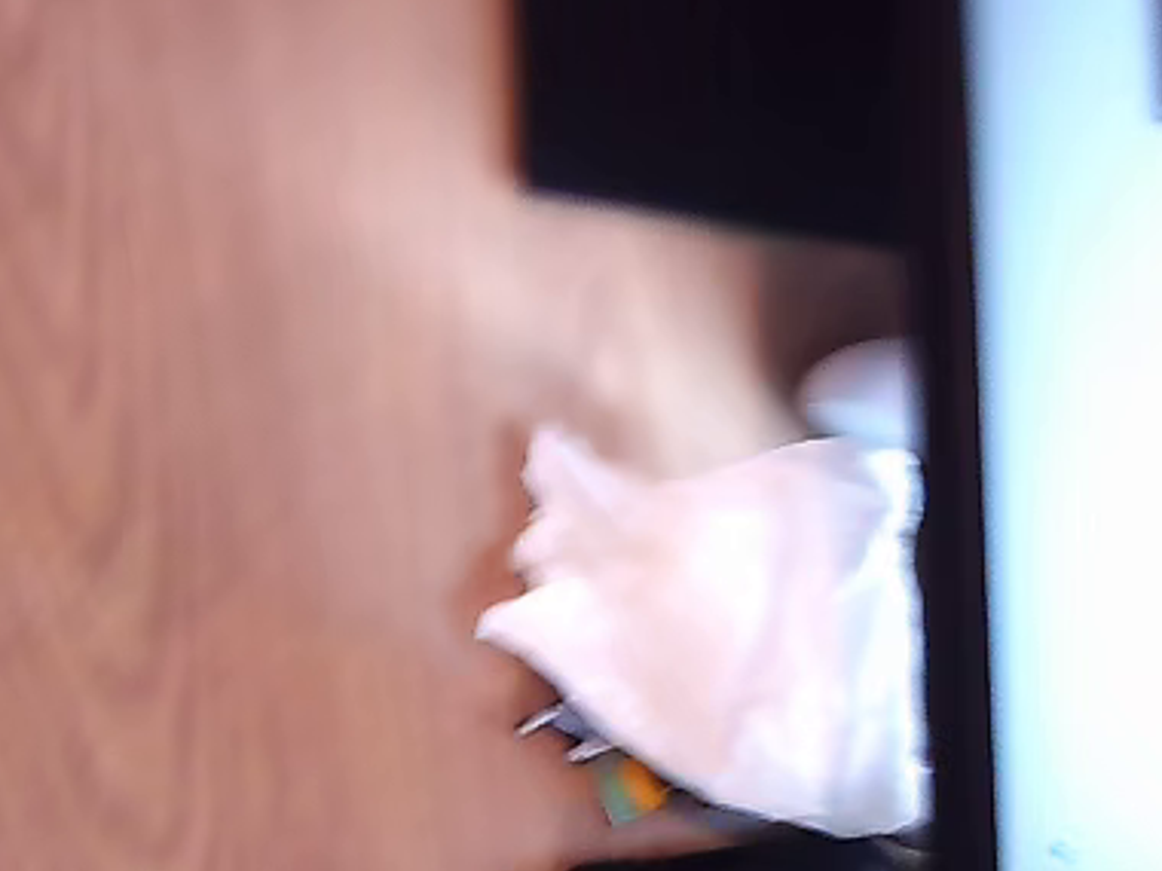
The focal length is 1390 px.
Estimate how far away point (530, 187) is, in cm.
38.8
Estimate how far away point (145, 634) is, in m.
0.328
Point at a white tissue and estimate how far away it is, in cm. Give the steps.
Position in the image: (720, 618)
Opposite edges: (697, 794), (708, 476)
Apparent size = √((708 − 697)² + (794 − 476)²) = 318 px
True size ≈ 8.7 cm
Distance from the camera = focal length × true size / apparent size = 1390 × 8.7 / 318 = 38.0 cm
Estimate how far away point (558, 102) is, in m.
0.391
